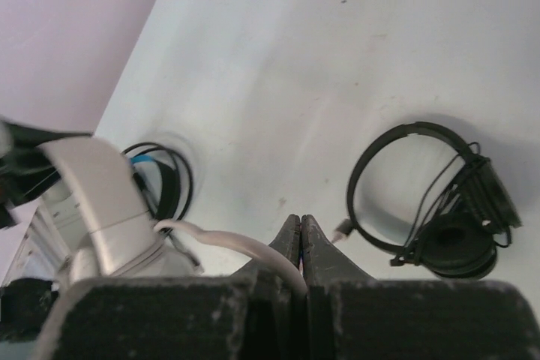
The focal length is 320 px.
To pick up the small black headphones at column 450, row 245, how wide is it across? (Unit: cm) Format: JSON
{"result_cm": 17.5}
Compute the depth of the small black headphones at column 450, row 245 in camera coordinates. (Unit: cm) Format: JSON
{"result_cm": 29.9}
